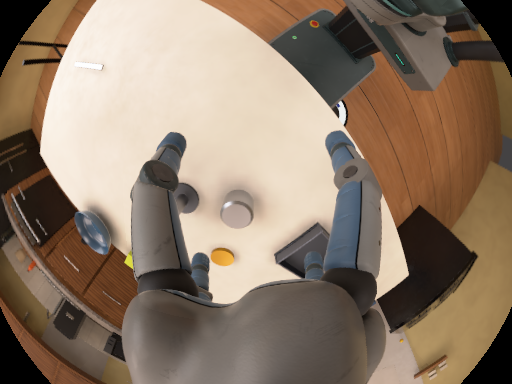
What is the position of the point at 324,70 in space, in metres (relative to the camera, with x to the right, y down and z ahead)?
(0.332, -0.589, 0.625)

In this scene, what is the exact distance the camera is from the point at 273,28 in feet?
2.285

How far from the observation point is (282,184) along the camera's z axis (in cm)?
35.3

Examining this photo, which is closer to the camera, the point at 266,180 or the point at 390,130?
the point at 266,180

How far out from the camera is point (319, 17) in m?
0.483

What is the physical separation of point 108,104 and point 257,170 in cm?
40.3

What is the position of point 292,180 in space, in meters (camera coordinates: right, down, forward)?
(0.077, -0.024, 0.350)

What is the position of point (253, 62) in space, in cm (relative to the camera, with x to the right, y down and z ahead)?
(-0.5, -23.8, 24.7)

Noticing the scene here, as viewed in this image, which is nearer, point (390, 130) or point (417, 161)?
point (390, 130)

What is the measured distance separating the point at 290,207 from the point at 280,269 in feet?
0.728

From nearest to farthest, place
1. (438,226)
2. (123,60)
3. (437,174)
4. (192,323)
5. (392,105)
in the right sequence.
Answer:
(192,323) < (123,60) < (392,105) < (438,226) < (437,174)

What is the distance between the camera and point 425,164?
1.067m

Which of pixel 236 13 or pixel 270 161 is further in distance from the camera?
pixel 236 13

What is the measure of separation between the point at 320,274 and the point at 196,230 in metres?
0.341

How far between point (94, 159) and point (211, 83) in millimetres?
387

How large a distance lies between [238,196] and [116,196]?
360 millimetres

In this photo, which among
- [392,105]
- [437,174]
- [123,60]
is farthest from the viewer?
[437,174]

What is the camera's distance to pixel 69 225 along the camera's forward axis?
996 mm

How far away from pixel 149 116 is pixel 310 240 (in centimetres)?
45.8

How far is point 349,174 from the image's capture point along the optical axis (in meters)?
0.073

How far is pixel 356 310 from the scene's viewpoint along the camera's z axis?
0.028 m

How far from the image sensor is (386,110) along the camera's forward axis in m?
0.899

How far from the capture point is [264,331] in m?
0.023
